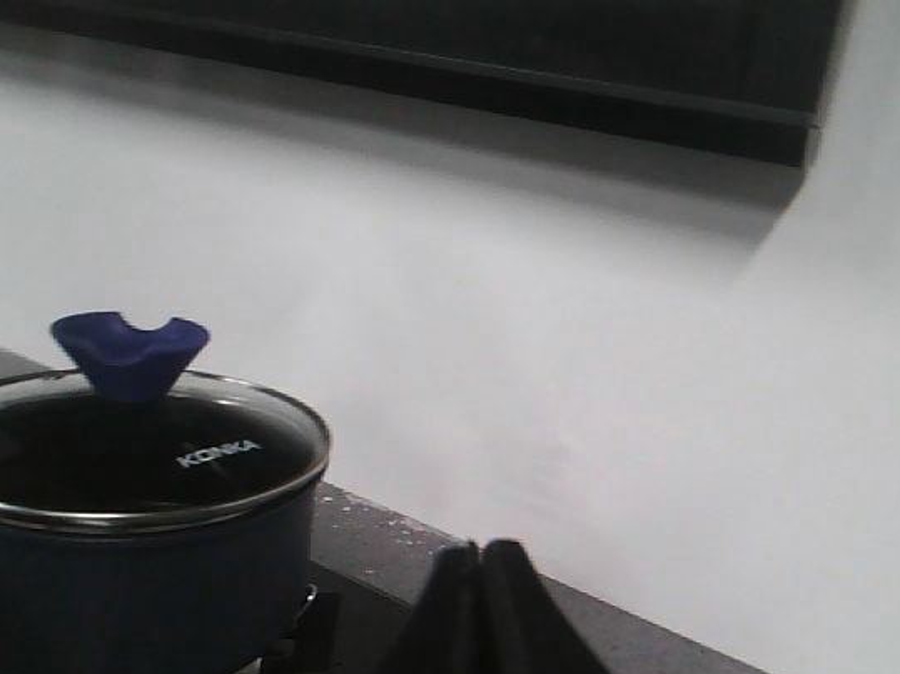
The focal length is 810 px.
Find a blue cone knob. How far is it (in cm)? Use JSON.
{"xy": [132, 366], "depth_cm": 33.1}
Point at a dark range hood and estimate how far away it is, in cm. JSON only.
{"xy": [722, 75], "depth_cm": 40.0}
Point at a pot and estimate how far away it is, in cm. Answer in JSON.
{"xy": [129, 521], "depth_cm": 29.1}
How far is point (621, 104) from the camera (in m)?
0.419
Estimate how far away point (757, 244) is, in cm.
47.1
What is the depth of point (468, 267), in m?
0.559
